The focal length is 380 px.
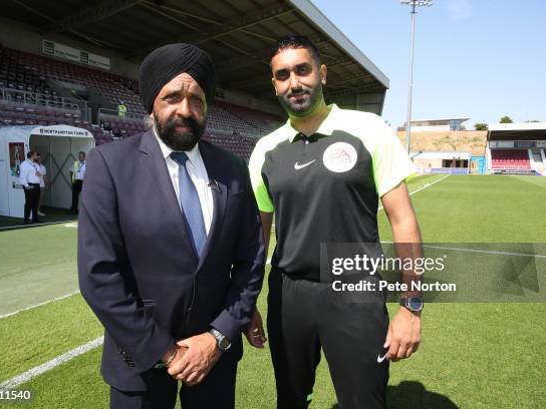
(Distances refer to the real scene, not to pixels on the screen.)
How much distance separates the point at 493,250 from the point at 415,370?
17.1ft

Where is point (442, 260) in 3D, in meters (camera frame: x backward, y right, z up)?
(-2.60, 1.13, -0.37)

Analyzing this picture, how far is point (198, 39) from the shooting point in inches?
852

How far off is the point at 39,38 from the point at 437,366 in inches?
990

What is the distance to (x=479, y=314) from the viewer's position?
427 centimetres

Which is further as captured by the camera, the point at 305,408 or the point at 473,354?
the point at 473,354

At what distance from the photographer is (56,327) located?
3.65 m

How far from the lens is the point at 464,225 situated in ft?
34.1

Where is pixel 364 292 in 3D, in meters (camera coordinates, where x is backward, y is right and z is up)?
(-1.76, 0.42, -0.40)

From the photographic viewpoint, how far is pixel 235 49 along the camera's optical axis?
2537 cm

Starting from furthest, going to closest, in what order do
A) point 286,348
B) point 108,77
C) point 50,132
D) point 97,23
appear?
point 108,77, point 97,23, point 50,132, point 286,348

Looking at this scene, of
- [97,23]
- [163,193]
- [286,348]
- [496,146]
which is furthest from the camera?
[496,146]

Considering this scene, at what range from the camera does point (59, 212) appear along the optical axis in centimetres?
1195

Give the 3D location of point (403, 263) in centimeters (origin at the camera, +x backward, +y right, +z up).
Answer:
(-171, 58, -26)

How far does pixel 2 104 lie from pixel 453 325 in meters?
16.9

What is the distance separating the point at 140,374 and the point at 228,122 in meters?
32.0

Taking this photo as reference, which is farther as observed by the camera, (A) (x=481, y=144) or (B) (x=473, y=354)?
(A) (x=481, y=144)

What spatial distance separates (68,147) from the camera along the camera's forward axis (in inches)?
484

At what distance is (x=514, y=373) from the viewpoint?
3.03 metres

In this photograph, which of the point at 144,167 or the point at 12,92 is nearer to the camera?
the point at 144,167

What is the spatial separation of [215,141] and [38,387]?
2575 cm

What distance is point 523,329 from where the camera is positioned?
3.84 metres

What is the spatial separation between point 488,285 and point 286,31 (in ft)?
65.3
